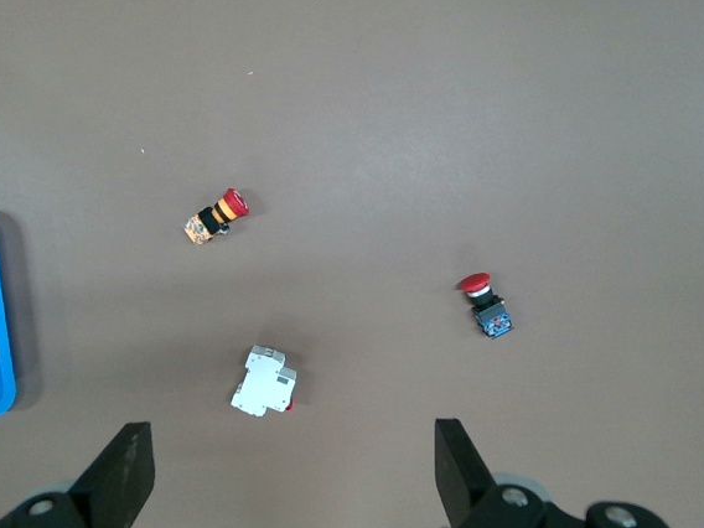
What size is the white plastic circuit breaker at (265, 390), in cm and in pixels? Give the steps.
True size ≈ 8.5 cm
Edges: (256, 416), (280, 352)
Size in the image = √((280 − 256)² + (416 − 352)²) = 68 px
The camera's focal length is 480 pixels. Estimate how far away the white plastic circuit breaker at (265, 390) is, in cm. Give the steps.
Depth = focal length × true size ÷ size in the image = 480 × 8.5 ÷ 68 = 60.0 cm
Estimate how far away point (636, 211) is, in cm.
61.1
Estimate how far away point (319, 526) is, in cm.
65.4
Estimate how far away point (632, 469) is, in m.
0.647
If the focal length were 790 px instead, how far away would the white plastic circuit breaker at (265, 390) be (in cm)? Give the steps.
Depth = focal length × true size ÷ size in the image = 790 × 8.5 ÷ 68 = 98.8 cm
